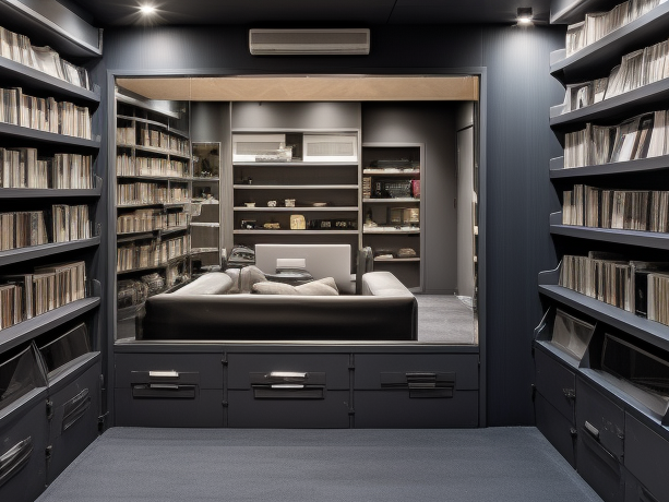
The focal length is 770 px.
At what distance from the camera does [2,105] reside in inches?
136

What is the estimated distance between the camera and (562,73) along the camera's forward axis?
4.60 metres

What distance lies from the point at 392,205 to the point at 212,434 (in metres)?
5.83

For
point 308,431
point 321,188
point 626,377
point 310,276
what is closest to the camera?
point 626,377

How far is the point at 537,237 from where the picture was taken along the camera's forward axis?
4.72 meters

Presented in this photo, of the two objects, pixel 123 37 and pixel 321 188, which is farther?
pixel 321 188

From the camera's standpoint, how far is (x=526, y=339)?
4756 millimetres

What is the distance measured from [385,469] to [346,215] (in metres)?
6.09

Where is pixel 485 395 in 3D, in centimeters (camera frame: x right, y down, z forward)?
(93, 89, 474)

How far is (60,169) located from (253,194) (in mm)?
5635

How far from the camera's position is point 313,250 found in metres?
8.22

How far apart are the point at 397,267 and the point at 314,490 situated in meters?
6.47

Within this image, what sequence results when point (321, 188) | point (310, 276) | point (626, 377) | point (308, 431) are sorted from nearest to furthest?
point (626, 377), point (308, 431), point (310, 276), point (321, 188)

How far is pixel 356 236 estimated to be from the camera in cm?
981

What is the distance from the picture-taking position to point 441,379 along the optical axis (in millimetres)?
4688

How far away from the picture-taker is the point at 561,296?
4.27 metres

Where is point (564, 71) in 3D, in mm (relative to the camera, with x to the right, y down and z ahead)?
(1340, -1045, 4521)

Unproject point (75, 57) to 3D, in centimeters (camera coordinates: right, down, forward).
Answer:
(-158, -118, 464)

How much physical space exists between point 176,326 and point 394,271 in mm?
5490

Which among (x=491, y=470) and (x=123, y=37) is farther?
(x=123, y=37)

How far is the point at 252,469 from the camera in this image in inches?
153

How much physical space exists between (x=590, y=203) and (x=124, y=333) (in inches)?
113

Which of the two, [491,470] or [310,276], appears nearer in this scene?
[491,470]
